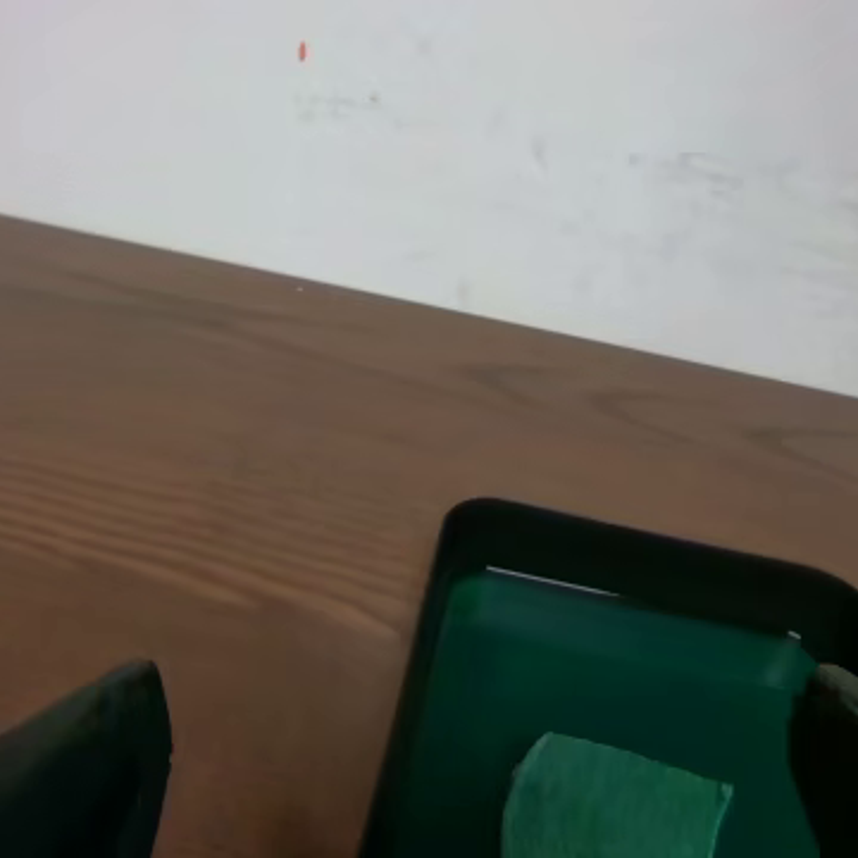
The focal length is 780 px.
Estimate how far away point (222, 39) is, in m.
0.53
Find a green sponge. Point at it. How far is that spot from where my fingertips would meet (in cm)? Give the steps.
Where the fingertips would meet: at (475, 704), depth ≈ 9.5 cm
Green sponge: at (601, 801), depth ≈ 23.7 cm
Forward = object depth - fingertip depth = 23.7 - 9.5 = 14.2 cm
Right of the fingertips ≈ 3.7 cm
Down from the fingertips ≈ 8.1 cm
Straight-line distance = √(forward² + right² + down²) = √(14.2² + 3.7² + 8.1²) = 16.8 cm
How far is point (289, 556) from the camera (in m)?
0.35
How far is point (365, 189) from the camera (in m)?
0.56
